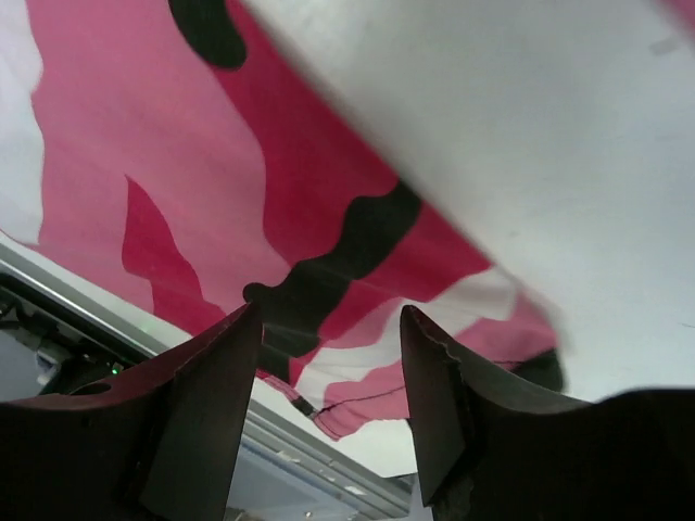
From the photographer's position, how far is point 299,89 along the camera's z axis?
14.1cm

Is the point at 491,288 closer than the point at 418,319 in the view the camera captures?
No

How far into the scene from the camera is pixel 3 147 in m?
0.193

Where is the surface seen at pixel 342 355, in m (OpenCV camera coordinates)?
(-0.003, 0.050, 0.239)

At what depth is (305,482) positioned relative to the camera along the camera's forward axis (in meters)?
0.424

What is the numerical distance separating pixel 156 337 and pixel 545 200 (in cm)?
25.4

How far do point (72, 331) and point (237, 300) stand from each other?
163 mm

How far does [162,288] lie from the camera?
0.225 meters

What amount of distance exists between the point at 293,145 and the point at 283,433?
0.269 meters

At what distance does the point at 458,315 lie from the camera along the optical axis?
199 millimetres

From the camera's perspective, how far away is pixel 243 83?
0.144 m

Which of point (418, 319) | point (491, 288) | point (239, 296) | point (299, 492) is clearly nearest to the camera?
point (418, 319)

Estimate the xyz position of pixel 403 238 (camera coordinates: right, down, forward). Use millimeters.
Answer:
(23, -12, 175)

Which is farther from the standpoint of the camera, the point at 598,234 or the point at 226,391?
the point at 598,234

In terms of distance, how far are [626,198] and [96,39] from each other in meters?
0.189

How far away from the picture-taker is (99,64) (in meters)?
0.152

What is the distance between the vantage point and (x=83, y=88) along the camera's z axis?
6.31 inches

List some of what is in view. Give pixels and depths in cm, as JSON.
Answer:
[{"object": "trousers", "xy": [164, 163], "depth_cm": 17.7}]
